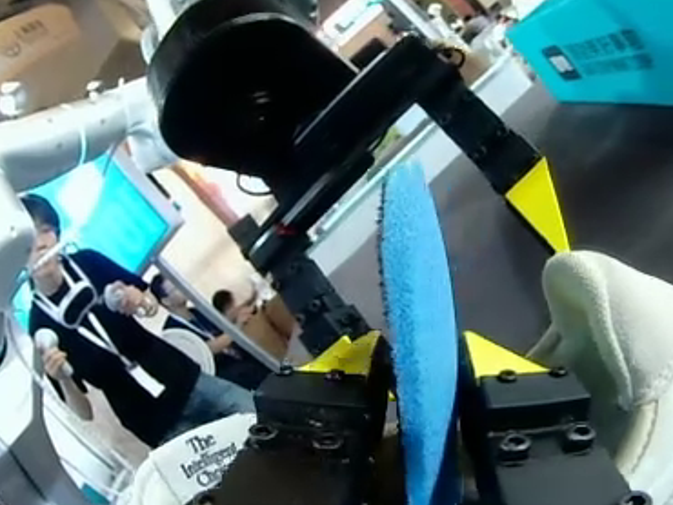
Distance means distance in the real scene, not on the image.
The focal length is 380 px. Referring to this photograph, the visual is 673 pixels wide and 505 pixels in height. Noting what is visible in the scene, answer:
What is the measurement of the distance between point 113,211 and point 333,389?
1.544m

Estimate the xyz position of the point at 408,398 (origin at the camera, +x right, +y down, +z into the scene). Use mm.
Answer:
(15, 33, 81)

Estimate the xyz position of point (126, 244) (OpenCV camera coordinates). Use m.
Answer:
(-0.852, 0.000, 1.377)

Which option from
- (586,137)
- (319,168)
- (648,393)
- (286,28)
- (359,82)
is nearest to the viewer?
(648,393)

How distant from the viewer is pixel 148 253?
1392 mm

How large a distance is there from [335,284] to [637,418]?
28.33 inches

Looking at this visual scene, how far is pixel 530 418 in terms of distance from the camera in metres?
0.070

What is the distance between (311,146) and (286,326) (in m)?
1.842

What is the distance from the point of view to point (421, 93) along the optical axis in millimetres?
143

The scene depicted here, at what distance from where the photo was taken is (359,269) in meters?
0.715

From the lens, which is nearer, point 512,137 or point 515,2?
point 512,137

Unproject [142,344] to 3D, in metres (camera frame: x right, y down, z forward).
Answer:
(-0.627, 0.306, 1.091)

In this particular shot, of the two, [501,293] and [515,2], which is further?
[515,2]

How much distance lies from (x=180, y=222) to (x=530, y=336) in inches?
55.79

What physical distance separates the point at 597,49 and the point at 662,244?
0.239 m

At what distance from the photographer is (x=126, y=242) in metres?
1.375

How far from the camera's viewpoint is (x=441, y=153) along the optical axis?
118.3 centimetres

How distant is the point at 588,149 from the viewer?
33.4 cm

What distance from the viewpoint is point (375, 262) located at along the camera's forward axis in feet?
2.207

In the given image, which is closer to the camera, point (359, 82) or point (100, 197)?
point (359, 82)

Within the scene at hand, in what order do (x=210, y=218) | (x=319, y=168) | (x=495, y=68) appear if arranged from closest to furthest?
(x=319, y=168), (x=495, y=68), (x=210, y=218)

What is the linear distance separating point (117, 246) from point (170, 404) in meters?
0.662

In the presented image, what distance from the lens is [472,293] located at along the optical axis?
35.0cm
